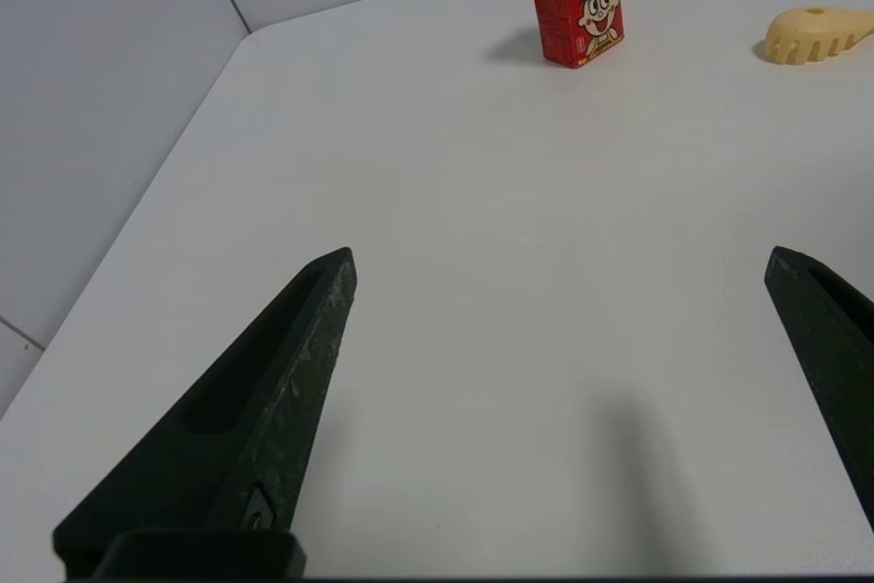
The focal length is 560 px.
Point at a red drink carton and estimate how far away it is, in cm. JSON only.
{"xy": [578, 24], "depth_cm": 34.0}
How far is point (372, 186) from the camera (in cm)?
32.1
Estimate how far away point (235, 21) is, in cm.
54.0
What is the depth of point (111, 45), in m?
0.372
